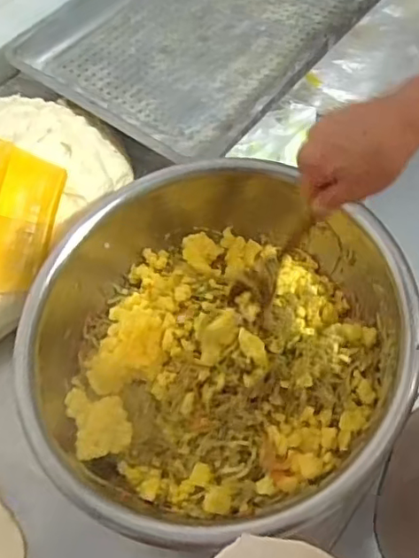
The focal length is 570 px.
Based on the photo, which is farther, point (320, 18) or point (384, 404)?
point (320, 18)

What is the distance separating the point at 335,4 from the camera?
2.929 feet

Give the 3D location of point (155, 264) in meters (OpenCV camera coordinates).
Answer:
(-0.061, -0.022, 0.710)

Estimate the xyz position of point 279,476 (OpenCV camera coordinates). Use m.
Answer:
(0.069, 0.179, 0.545)

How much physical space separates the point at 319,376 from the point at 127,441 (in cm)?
19.7

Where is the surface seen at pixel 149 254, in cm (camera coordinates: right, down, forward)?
(-6.9, -3.4, 71.3)

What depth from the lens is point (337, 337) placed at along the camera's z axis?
61.2 centimetres

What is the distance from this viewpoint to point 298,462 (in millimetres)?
545

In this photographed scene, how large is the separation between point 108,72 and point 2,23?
0.662 feet

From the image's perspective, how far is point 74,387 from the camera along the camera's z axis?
2.073 feet

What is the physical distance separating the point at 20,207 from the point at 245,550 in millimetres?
465

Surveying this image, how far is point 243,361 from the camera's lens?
56.3 cm

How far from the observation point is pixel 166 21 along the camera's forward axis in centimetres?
92.8

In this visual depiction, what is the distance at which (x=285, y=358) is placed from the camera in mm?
591

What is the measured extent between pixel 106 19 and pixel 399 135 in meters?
0.711

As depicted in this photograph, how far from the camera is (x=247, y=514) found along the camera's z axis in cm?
53.8

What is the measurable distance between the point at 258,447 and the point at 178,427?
0.282 ft

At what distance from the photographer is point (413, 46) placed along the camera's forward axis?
107.5cm

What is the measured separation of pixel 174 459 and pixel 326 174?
1.063 ft
